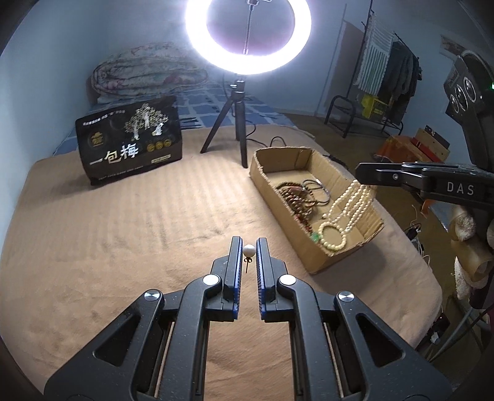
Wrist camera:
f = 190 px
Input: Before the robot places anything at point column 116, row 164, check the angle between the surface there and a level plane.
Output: Approximately 88°.
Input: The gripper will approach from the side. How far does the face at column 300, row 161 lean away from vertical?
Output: Approximately 5°.
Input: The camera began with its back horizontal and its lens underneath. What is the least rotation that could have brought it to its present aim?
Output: Approximately 47°.
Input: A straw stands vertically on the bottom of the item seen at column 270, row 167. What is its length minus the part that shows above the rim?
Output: Approximately 5.7 cm.
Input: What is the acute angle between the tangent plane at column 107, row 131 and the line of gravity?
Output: Approximately 24°.
